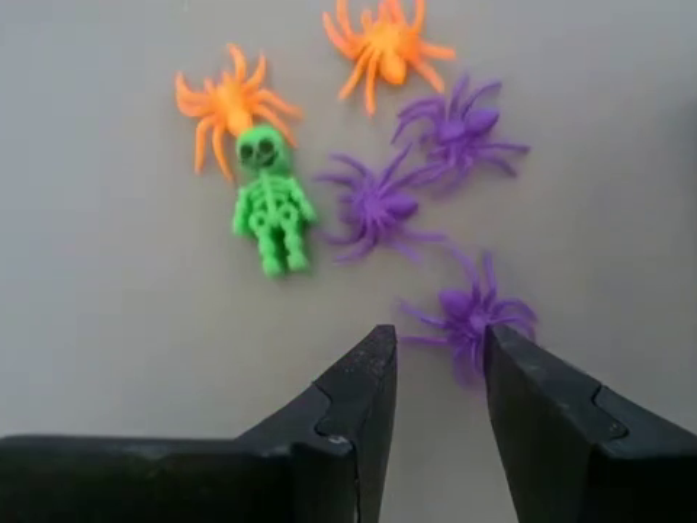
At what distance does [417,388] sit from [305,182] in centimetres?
5.9

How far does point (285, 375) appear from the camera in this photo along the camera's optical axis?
0.118 m

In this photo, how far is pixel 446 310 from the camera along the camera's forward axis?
11.5 cm

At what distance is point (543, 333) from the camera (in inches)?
4.45

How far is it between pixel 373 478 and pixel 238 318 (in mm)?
56

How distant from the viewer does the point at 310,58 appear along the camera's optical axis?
12.4cm

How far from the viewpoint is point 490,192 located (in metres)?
0.117

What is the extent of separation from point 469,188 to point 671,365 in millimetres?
67

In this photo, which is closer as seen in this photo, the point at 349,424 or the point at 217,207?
the point at 349,424

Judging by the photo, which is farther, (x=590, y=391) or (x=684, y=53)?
(x=684, y=53)

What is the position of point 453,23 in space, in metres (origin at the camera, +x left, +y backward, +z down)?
(-0.028, -0.121, -0.062)

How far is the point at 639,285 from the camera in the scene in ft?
0.368

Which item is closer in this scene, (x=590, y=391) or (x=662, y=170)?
(x=590, y=391)

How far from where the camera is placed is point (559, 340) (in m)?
0.112

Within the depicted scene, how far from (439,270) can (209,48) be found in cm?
8.4

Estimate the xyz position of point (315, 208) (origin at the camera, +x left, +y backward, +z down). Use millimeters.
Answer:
(8, -120, -13)

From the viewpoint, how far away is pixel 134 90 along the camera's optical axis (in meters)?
0.127

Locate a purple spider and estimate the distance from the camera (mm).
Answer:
[472, 314], 113 mm
